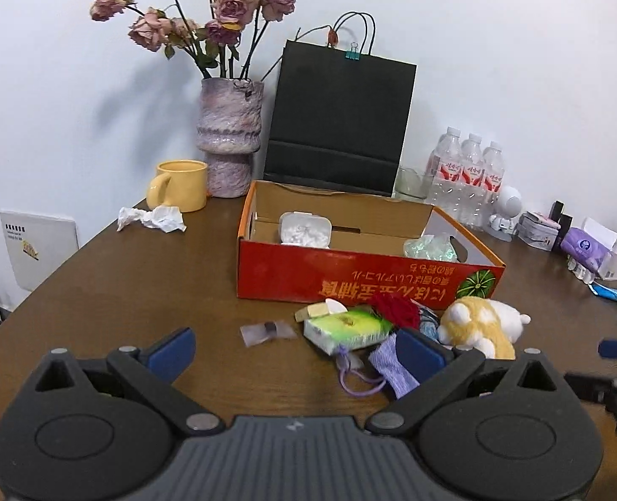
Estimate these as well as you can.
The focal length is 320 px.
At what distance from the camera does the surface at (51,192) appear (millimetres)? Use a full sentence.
The depth of the surface at (51,192) is 707 mm.
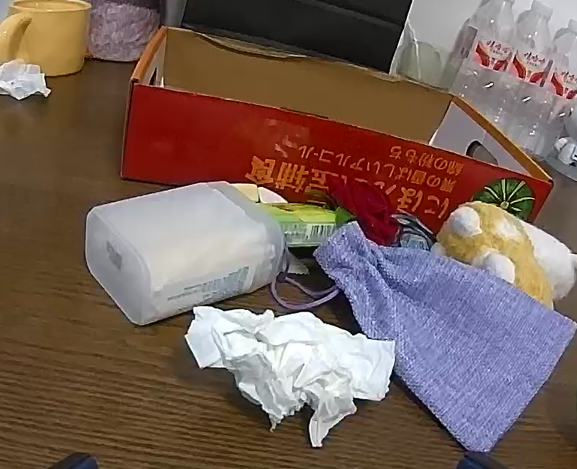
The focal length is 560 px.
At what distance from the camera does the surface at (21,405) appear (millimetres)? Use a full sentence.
The depth of the surface at (21,405) is 200 mm.
